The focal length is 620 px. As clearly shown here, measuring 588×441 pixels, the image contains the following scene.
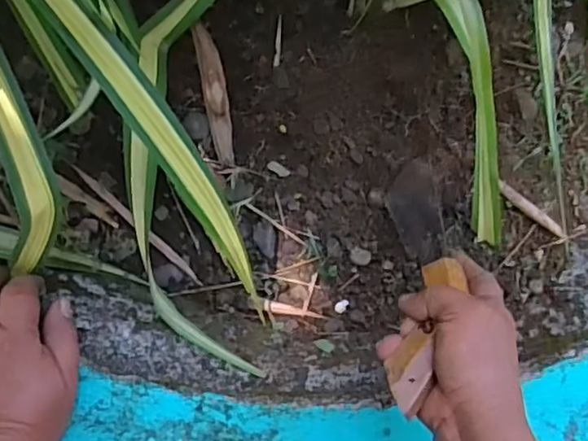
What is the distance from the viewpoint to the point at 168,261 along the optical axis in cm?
54.7

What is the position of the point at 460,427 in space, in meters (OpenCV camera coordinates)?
(0.098, 0.122, 0.363)

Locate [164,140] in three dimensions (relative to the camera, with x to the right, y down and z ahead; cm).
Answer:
(-8.3, -5.2, 39.6)

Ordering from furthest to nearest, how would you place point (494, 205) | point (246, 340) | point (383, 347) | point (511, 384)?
point (494, 205) > point (246, 340) > point (383, 347) > point (511, 384)

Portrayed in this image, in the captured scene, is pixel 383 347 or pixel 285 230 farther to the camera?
pixel 285 230

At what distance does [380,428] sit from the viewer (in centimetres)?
49.4

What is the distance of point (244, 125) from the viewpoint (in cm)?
58.8

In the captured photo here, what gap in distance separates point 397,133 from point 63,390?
38.7cm

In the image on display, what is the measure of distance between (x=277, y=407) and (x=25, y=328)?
193mm

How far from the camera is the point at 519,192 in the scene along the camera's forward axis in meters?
0.628

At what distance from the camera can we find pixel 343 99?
1.904ft

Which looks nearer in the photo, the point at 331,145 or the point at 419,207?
the point at 419,207

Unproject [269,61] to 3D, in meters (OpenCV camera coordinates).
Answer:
(-0.023, -0.147, 0.569)

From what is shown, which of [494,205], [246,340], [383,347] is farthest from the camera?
[494,205]

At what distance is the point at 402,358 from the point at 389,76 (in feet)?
0.977

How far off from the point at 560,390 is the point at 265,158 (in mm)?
334

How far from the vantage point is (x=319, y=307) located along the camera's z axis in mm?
568

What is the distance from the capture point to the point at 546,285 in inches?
24.10

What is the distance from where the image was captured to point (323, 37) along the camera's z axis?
566 millimetres

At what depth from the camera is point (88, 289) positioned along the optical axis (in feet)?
1.604

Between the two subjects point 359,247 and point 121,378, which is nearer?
point 121,378

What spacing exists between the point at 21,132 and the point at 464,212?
0.415m

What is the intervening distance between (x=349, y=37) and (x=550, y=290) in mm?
314
